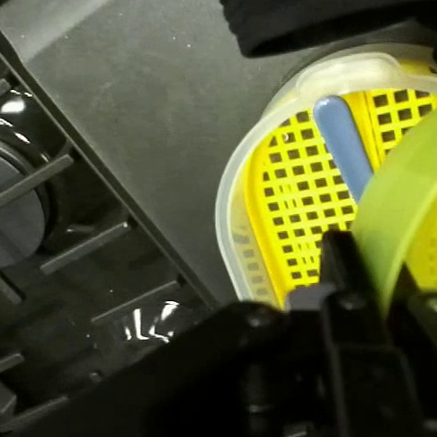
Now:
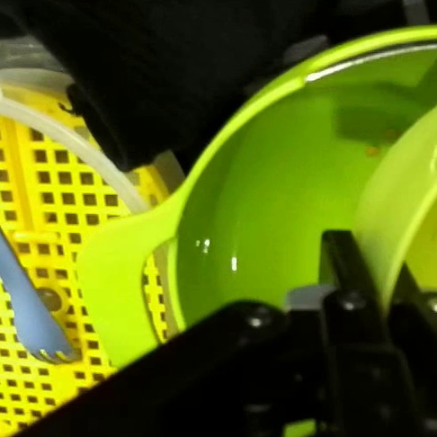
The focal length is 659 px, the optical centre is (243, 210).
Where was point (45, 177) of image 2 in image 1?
[386, 136]
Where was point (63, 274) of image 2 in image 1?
hidden
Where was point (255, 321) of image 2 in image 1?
on the gripper
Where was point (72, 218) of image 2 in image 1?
hidden
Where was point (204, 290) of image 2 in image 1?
out of view
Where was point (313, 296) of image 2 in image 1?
on the gripper
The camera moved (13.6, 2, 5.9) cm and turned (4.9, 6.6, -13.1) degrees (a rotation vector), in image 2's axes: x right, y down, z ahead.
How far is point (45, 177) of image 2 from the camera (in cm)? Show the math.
Match in image 1: (386, 136)
Lens distortion: small
With the camera's turn undone = (386, 136) rotated by (-4.9, -6.6, 13.1) degrees = (315, 218)
Parallax in x = 315 - 45 = 270 px
Pixels from centre = 315 - 243 = 72 px
Depth = (focal length * move right - pixels from centre * move ahead) / parallax = (659 * 13.6 - 72 * 5.9) / 270 = (8962.4 - 424.8) / 270 = 8537.6 / 270 = 31.6 cm
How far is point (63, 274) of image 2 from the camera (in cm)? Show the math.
Match in image 1: hidden, so can't triangulate
Estimated depth ~ 33.9 cm
